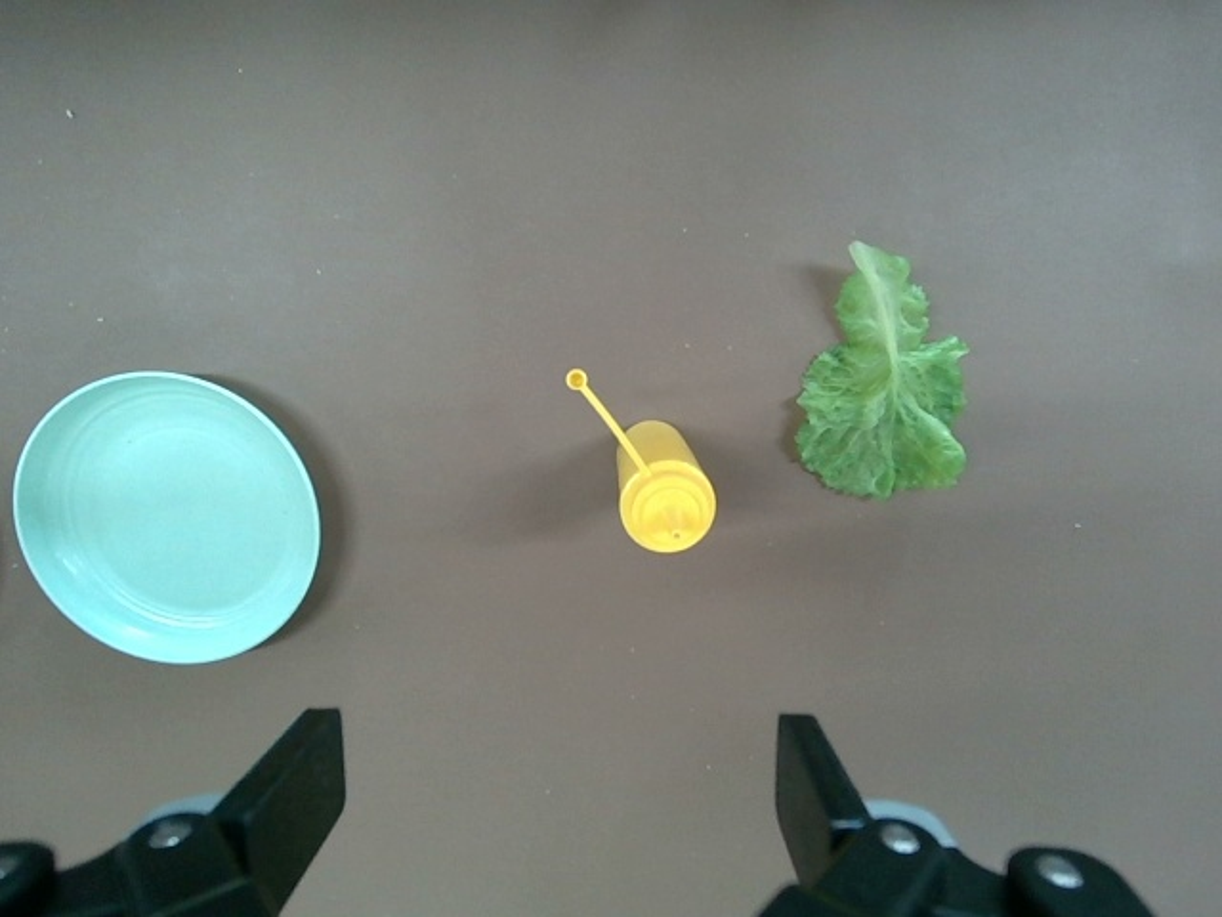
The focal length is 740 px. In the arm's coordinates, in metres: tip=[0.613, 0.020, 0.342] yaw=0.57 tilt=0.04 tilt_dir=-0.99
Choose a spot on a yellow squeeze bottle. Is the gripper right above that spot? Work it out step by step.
Yellow squeeze bottle: at (669, 501)
Going straight down, the gripper lands at: (594, 469)
Gap right in the image ≈ 0.038 m
Gap up in the image ≈ 0.010 m (as if seen from straight overhead; perspective puts the point's pixel below the landing spot)
Image right, in the arm's axes = (cos(yaw), sin(yaw)) = (cos(0.57), sin(0.57)) = (0.842, 0.540)
Image up, in the arm's axes = (-sin(yaw), cos(yaw)) = (-0.540, 0.842)
Move = gap right × image right + gap up × image up = 0.038 × (0.842, 0.540) + 0.010 × (-0.540, 0.842) = (0.027, 0.029) m
Target = tip + move = (0.613, 0.020) + (0.027, 0.029) = (0.640, 0.049) m
Length of the move = √(0.027² + 0.029²) = 0.040 m
Lined up (within 0.02 m)? 0.040 ≥ 0.02, so no
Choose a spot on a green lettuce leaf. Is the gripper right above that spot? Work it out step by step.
Green lettuce leaf: at (881, 400)
Going straight down, the gripper lands at: (594, 469)
Gap right in the image ≈ 0.187 m
Gap up in the image ≈ 0.047 m
Image right, in the arm's axes = (cos(yaw), sin(yaw)) = (cos(0.57), sin(0.57)) = (0.842, 0.540)
Image up, in the arm's axes = (-sin(yaw), cos(yaw)) = (-0.540, 0.842)
Move = gap right × image right + gap up × image up = 0.187 × (0.842, 0.540) + 0.047 × (-0.540, 0.842) = (0.132, 0.141) m
Target = tip + move = (0.613, 0.020) + (0.132, 0.141) = (0.745, 0.161) m
Length of the move = √(0.132² + 0.141²) = 0.193 m
Lined up (within 0.02 m)? 0.193 ≥ 0.02, so no
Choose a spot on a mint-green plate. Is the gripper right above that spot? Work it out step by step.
Mint-green plate: at (167, 507)
Going straight down, the gripper lands at: (594, 469)
Gap right in the image ≈ -0.292 m
Gap up in the image ≈ -0.022 m
Image right, in the arm's axes = (cos(yaw), sin(yaw)) = (cos(0.57), sin(0.57)) = (0.842, 0.540)
Image up, in the arm's axes = (-sin(yaw), cos(yaw)) = (-0.540, 0.842)
Move = gap right × image right + gap up × image up = -0.292 × (0.842, 0.540) + (-0.022) × (-0.540, 0.842) = (-0.234, -0.176) m
Target = tip + move = (0.613, 0.020) + (-0.234, -0.176) = (0.379, -0.156) m
Length of the move = √((-0.234)² + (-0.176)²) = 0.293 m
Lined up (within 0.02 m)? 0.293 ≥ 0.02, so no
